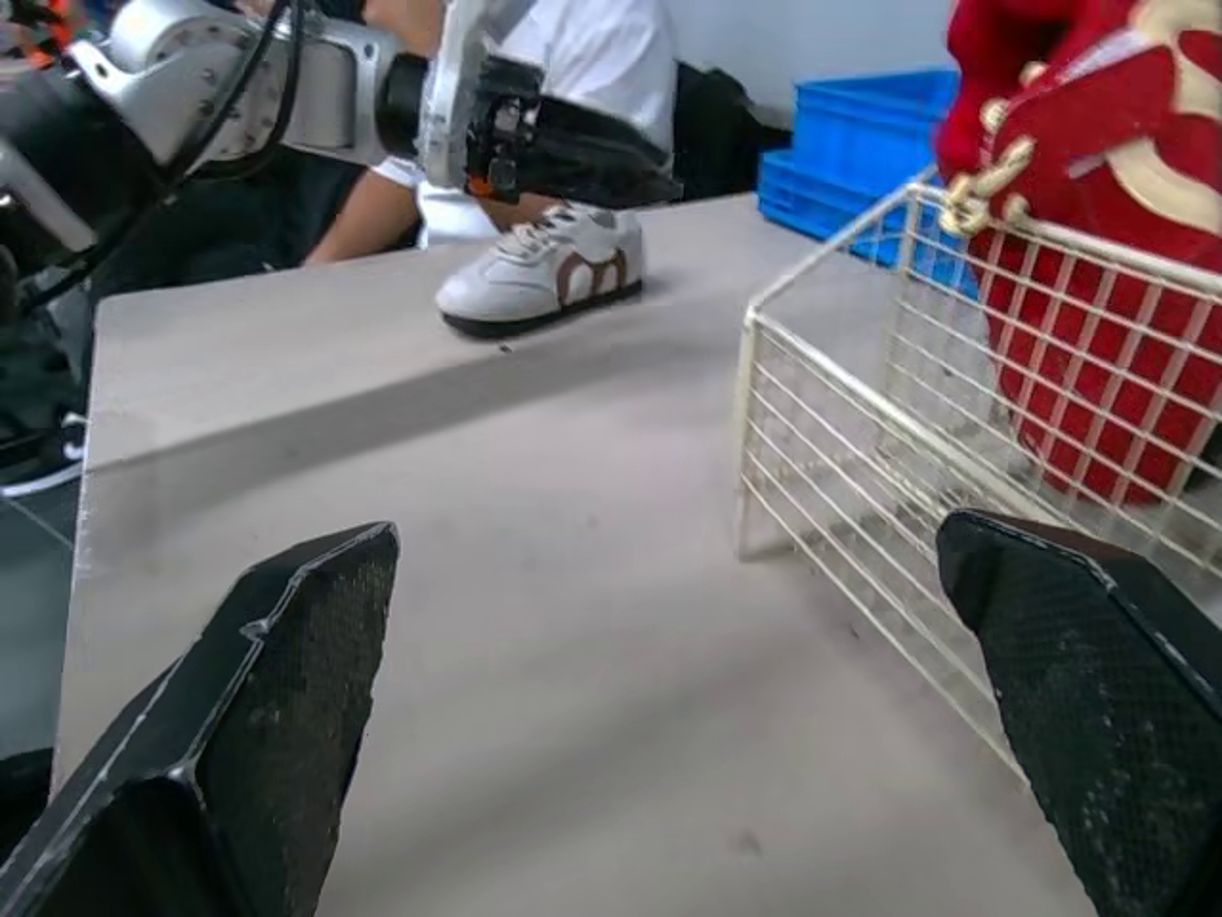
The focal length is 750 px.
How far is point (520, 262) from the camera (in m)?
0.489
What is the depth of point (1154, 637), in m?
0.064
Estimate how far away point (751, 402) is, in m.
0.263
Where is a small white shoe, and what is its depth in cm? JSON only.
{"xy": [545, 287], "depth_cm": 49.2}
